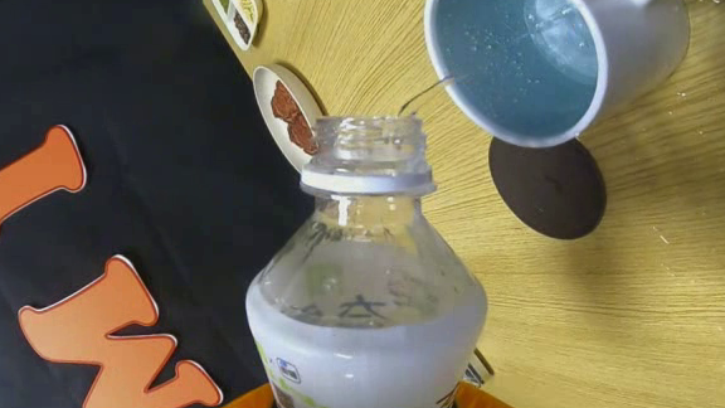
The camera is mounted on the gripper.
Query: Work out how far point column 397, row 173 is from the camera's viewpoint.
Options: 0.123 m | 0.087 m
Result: 0.087 m
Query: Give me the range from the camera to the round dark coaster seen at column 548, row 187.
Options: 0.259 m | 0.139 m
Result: 0.259 m
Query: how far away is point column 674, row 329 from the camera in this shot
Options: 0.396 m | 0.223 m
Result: 0.223 m
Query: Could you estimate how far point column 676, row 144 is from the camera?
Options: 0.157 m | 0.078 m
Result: 0.157 m
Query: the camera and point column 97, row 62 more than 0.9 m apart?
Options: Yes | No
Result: No
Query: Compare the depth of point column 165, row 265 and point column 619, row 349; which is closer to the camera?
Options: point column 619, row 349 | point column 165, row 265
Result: point column 619, row 349
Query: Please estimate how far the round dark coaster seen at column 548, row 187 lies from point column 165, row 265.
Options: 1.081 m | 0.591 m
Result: 0.591 m
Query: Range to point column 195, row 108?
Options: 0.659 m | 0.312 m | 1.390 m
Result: 0.659 m
